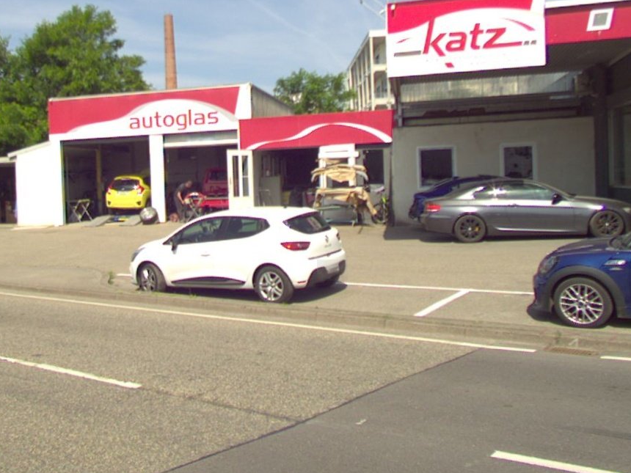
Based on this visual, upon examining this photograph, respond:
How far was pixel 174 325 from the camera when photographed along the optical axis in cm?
1036

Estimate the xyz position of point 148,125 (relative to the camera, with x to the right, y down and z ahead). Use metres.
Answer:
(-6.15, -3.98, 26.38)

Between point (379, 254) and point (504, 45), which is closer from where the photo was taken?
point (504, 45)

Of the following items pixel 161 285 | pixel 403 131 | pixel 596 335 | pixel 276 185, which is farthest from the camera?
pixel 276 185

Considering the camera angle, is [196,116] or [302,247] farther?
[196,116]

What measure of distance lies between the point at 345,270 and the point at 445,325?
3053mm

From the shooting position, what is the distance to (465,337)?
8.90m

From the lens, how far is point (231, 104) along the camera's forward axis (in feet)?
85.2

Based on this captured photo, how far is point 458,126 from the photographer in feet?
78.0

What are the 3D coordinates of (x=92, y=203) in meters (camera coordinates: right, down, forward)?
(-10.74, -1.51, 34.21)

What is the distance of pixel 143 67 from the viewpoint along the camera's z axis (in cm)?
3820

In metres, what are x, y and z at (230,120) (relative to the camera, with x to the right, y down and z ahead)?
(-3.04, -4.04, 25.99)

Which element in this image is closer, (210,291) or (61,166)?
(210,291)

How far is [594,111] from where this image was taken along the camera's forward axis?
21.8m

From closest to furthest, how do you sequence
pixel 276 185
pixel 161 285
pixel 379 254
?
pixel 161 285 → pixel 379 254 → pixel 276 185

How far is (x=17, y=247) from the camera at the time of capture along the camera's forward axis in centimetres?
2339

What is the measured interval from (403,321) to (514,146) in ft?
44.5

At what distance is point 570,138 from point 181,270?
13793mm

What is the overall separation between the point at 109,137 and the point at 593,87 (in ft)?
52.4

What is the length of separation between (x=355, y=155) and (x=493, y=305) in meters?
13.3

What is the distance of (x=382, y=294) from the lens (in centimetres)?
1234

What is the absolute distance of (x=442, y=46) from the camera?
15542mm

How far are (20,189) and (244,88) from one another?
31.6ft
